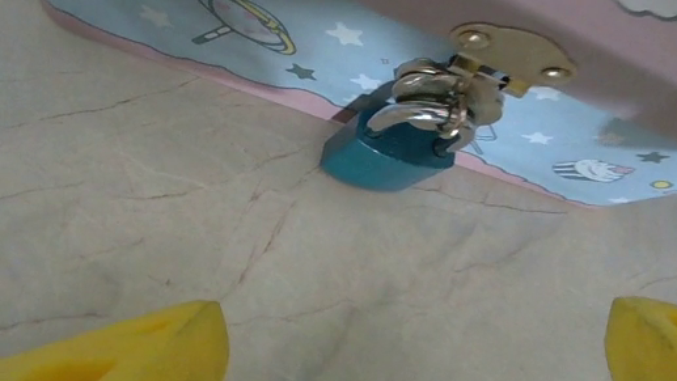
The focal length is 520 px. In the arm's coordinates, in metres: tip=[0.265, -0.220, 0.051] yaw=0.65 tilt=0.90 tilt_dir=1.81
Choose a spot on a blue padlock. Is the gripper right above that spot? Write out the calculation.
Blue padlock: at (380, 155)
Spot straight below the gripper: (347, 324)
Offset right in the image ≈ -0.004 m
Offset up in the image ≈ 0.034 m
Image right, in the arm's axes = (cos(yaw), sin(yaw)) = (cos(0.65), sin(0.65)) = (0.796, 0.605)
Image up, in the arm's axes = (-sin(yaw), cos(yaw)) = (-0.605, 0.796)
Move = offset right * image right + offset up * image up = -0.004 * (0.796, 0.605) + 0.034 * (-0.605, 0.796) = (-0.024, 0.025) m
Goal = tip + move = (0.265, -0.220) + (-0.024, 0.025) = (0.241, -0.195) m
Distance to move = sqrt((-0.024)^2 + 0.025^2) = 0.035 m
Lined up (within 0.02 m)? 0.035 >= 0.02, so no
